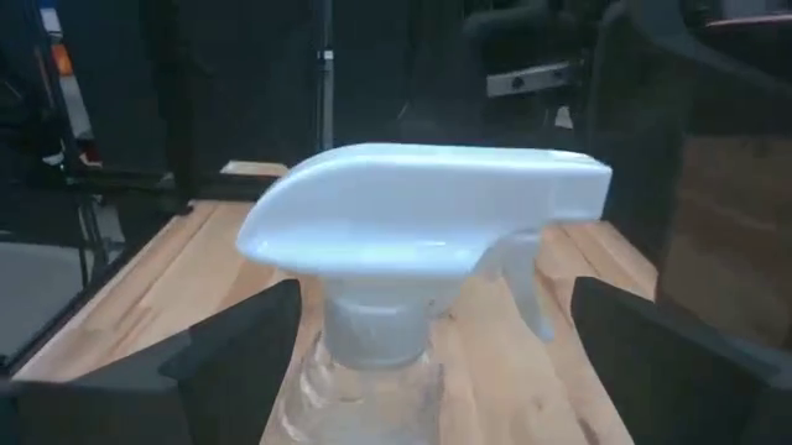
the bottle seen at [391, 218] left or right of hand: Left
vertical gripper jog to the bottle seen at [391, 218] in wrist frame: 2.4 cm up
camera depth of the bottle seen at [391, 218]: 9.3 cm
